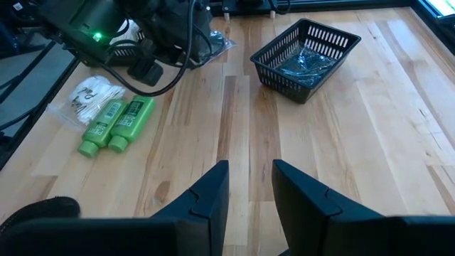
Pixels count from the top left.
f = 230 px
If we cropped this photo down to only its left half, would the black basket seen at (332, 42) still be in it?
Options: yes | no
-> no
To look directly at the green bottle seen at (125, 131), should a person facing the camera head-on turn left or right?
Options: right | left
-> right
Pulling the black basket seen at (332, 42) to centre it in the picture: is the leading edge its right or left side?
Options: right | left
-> left
